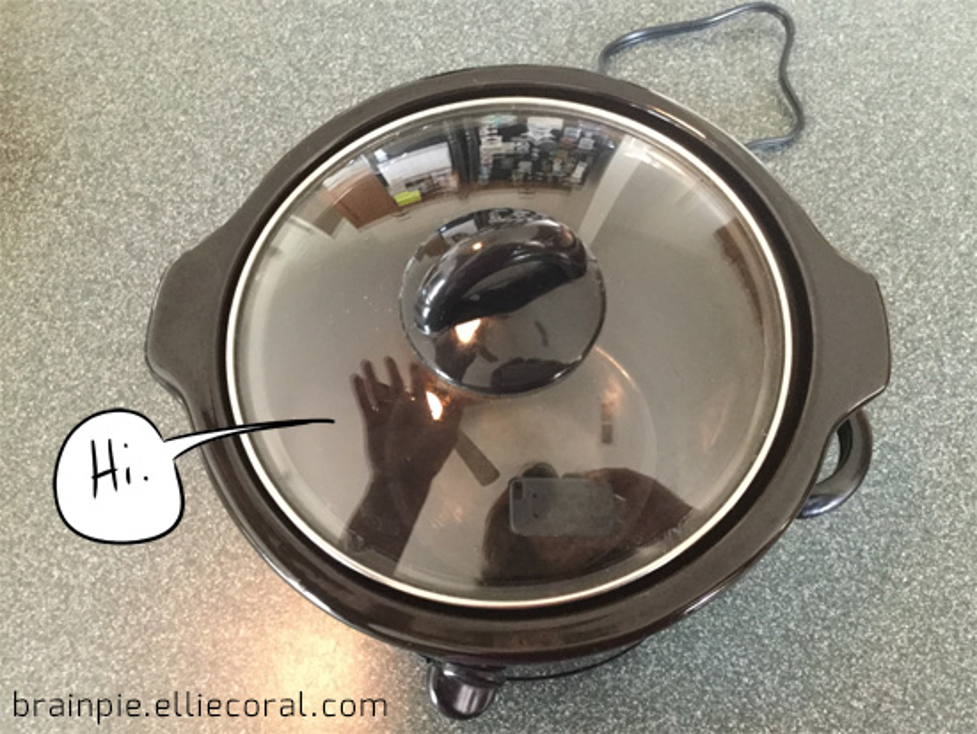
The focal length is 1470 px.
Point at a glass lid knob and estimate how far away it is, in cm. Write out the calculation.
Location: (503, 301)
Opposite edges: (400, 308), (603, 295)
Apparent size = sqrt((603 - 400)^2 + (308 - 295)^2) = 203 px
Real size ≈ 8.3 cm
Depth = focal length * real size / apparent size = 1470 * 8.3 / 203 = 60.1 cm
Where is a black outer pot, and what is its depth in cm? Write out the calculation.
Location: (649, 599)
Opposite edges: (190, 413), (883, 386)
Apparent size = sqrt((883 - 190)^2 + (413 - 386)^2) = 694 px
Real size ≈ 28.6 cm
Depth = focal length * real size / apparent size = 1470 * 28.6 / 694 = 60.6 cm
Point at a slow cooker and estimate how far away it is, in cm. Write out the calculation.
Location: (521, 370)
Opposite edges: (153, 370), (889, 365)
Apparent size = sqrt((889 - 153)^2 + (370 - 365)^2) = 736 px
Real size ≈ 31.0 cm
Depth = focal length * real size / apparent size = 1470 * 31.0 / 736 = 61.9 cm
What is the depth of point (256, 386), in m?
0.624
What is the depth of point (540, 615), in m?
0.584
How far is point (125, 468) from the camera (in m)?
0.670
